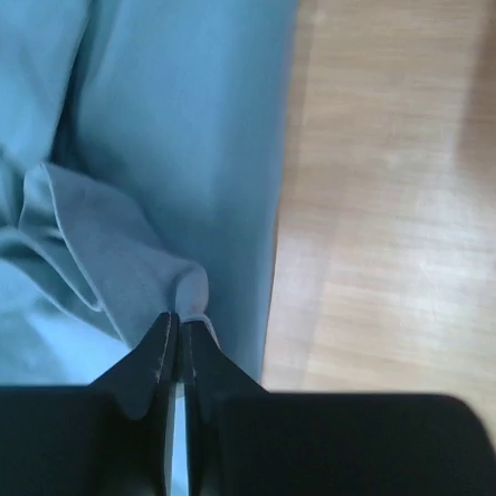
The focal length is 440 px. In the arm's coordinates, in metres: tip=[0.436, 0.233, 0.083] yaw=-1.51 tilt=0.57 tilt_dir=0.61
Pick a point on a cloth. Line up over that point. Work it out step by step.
Cloth: at (8, 267)
Spot straight below the gripper: (217, 266)
Offset right in the image ≈ -0.077 m
Offset up in the image ≈ 0.006 m
Image right, in the arm's axes = (cos(yaw), sin(yaw)) = (cos(-1.51), sin(-1.51)) = (0.061, -0.998)
Image up, in the arm's axes = (-sin(yaw), cos(yaw)) = (0.998, 0.061)
Move = offset right * image right + offset up * image up = -0.077 * (0.061, -0.998) + 0.006 * (0.998, 0.061) = (0.001, 0.077) m
Target = tip + move = (0.436, 0.233) + (0.001, 0.077) = (0.437, 0.310) m
Distance to move = sqrt(0.001^2 + 0.077^2) = 0.077 m
Already lined up (within 0.02 m)? 0.077 >= 0.02, so no
